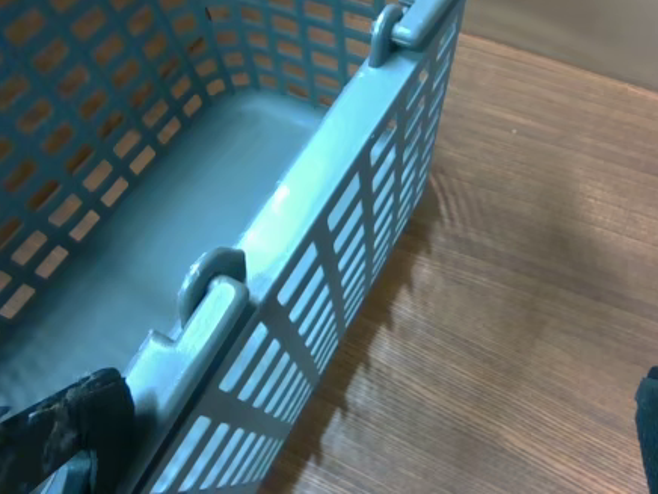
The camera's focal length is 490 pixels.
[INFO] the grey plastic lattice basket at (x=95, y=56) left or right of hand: Left.
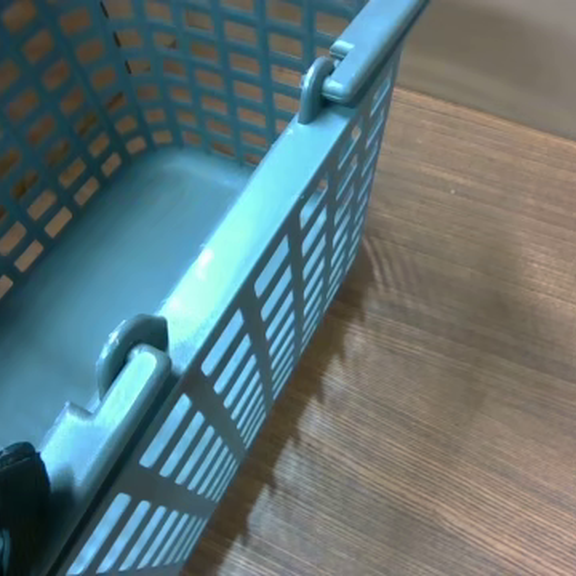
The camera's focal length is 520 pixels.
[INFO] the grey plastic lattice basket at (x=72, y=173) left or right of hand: Left.
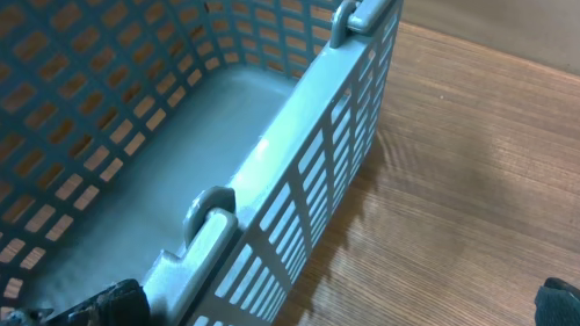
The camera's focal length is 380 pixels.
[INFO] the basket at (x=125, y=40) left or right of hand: Left.
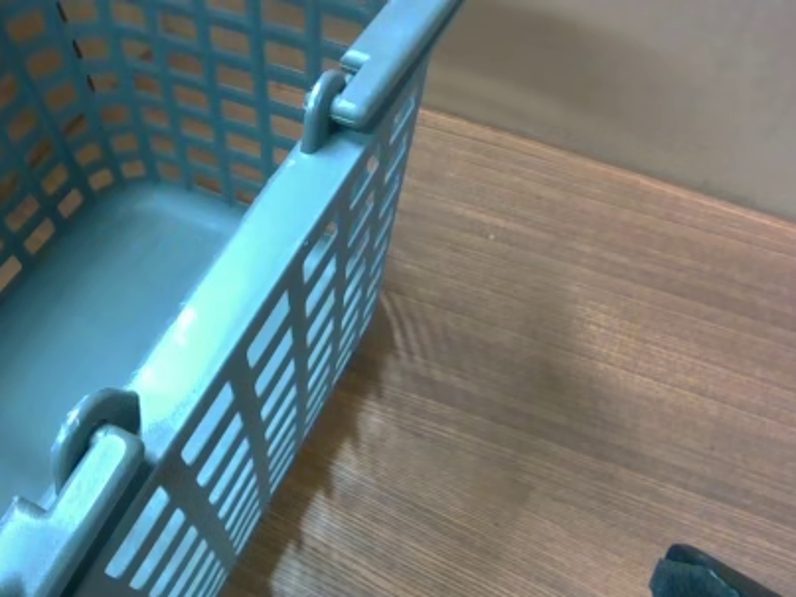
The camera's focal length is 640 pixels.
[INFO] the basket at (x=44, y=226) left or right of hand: Left.
